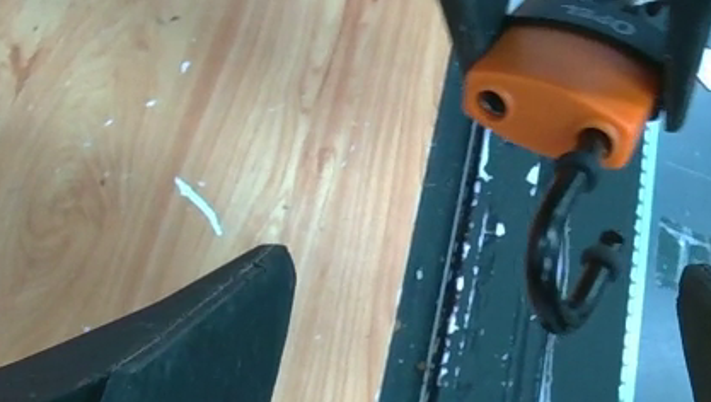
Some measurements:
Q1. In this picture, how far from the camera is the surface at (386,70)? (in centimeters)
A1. About 42.5 centimeters from the camera.

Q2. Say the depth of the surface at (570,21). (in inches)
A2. Depth: 6.9 inches.

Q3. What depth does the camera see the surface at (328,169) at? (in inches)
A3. It's 15.7 inches away.

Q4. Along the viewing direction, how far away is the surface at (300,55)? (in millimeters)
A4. The depth is 409 millimeters.

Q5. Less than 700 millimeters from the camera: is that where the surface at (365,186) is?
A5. yes

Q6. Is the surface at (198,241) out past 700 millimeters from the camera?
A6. no

